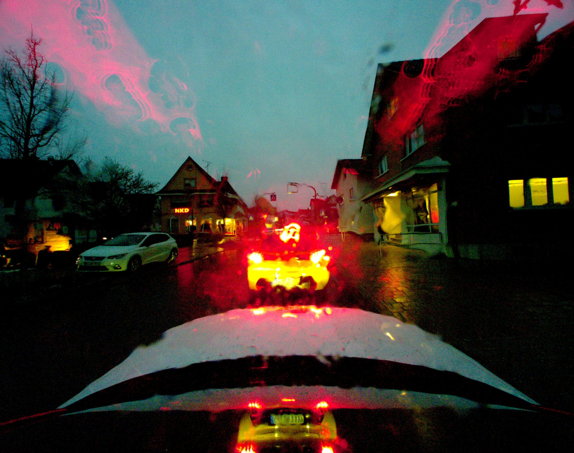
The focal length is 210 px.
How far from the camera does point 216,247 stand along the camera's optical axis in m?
18.2

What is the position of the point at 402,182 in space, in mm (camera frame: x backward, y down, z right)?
(-10102, -1978, 5219)

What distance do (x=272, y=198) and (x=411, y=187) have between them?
19.9 meters

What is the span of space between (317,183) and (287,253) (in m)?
18.4

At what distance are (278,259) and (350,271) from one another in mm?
3455

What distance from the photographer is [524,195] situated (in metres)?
8.30

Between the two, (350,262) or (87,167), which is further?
(350,262)

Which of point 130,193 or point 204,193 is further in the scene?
point 204,193

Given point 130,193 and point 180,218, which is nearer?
point 130,193

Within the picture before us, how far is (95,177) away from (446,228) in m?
20.8

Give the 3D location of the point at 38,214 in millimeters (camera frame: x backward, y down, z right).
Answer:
(-23949, -1189, -28162)

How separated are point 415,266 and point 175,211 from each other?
35.1 meters

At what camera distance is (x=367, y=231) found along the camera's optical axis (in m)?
21.1

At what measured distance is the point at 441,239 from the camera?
8.52 metres

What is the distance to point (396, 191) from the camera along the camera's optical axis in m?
12.1

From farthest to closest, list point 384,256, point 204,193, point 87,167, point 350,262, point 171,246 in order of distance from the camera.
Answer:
point 204,193 > point 171,246 > point 384,256 > point 350,262 > point 87,167

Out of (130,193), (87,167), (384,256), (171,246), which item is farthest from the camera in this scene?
(130,193)

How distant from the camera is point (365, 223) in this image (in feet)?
69.4

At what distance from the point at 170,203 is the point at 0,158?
31477 millimetres

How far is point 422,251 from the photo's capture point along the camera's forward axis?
968 centimetres

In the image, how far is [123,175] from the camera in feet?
51.3

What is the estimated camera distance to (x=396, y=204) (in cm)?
1371

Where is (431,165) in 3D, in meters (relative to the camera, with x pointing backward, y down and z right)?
(-8.20, -2.26, 5.35)
